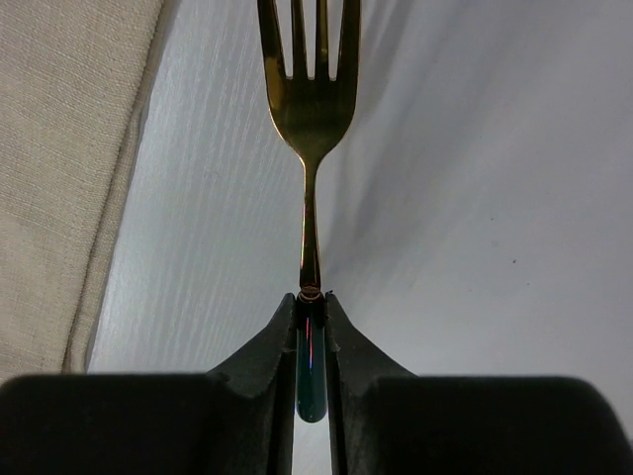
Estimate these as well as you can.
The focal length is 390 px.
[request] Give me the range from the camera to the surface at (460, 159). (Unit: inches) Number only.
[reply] 5.4
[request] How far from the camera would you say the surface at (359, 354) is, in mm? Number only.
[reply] 85
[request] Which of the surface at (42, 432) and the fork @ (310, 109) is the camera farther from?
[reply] fork @ (310, 109)
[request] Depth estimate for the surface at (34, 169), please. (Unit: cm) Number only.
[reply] 13.6
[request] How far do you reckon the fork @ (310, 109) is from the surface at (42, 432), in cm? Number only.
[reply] 9.7
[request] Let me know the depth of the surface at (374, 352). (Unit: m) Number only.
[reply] 0.088
